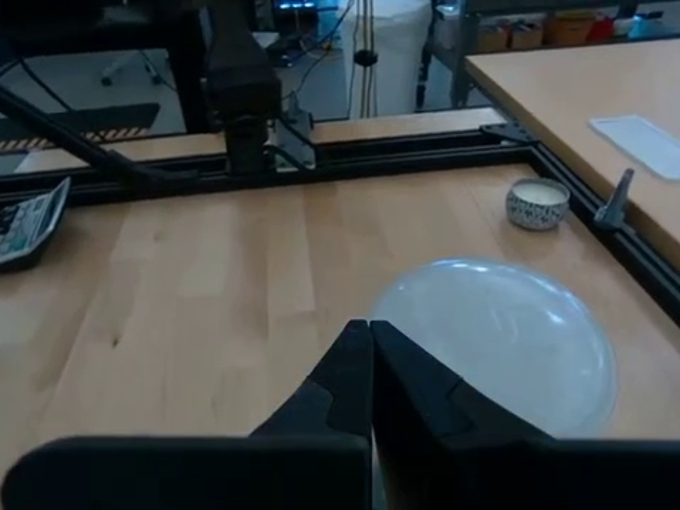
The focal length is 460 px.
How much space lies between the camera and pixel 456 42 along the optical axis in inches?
82.61

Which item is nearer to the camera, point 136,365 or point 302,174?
point 136,365

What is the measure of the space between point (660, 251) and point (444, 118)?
353mm

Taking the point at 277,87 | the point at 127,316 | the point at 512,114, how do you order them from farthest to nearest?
the point at 512,114 → the point at 277,87 → the point at 127,316

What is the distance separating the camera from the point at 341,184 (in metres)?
0.584

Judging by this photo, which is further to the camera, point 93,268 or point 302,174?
point 302,174

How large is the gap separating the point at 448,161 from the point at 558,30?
1.924 metres

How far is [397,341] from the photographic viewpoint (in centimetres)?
9.3

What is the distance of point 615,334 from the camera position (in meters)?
0.387

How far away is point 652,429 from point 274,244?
0.356 metres

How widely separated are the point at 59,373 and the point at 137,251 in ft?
0.525

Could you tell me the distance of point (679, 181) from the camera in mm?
562

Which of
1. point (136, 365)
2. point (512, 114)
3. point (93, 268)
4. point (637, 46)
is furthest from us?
point (637, 46)

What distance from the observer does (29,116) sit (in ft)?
1.630

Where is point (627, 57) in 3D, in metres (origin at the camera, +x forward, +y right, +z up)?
(0.919, 0.558, 0.384)

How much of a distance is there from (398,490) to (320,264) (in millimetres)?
391

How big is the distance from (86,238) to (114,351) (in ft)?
0.617

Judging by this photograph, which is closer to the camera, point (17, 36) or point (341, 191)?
point (17, 36)

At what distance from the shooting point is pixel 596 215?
478mm

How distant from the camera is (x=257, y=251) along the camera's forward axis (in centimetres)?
48.6

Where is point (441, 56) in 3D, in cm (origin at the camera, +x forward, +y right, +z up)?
(229.3, 49.2, 97.4)

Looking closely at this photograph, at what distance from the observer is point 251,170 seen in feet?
1.899

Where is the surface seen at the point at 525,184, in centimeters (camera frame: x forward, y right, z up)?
(51.2, 20.1, 7.7)
